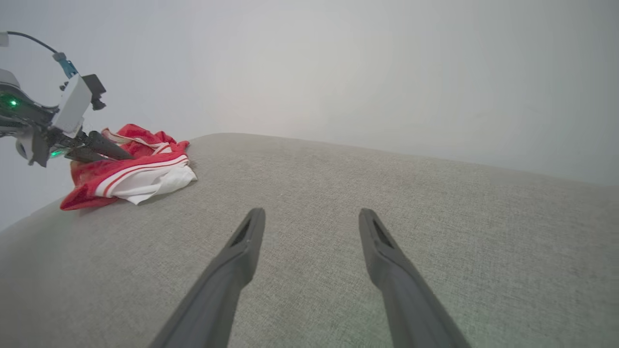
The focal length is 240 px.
camera-to-spot at (133, 77) distance:
85.4 cm
closer to camera (the spot at (221, 155) vs the spot at (293, 14)):
The spot at (221, 155)
greater camera distance (the spot at (72, 300), the spot at (553, 309)):
The spot at (72, 300)
the spot at (349, 30) camera depth:
48.7 cm
the spot at (242, 310) camera depth:
15.6 cm
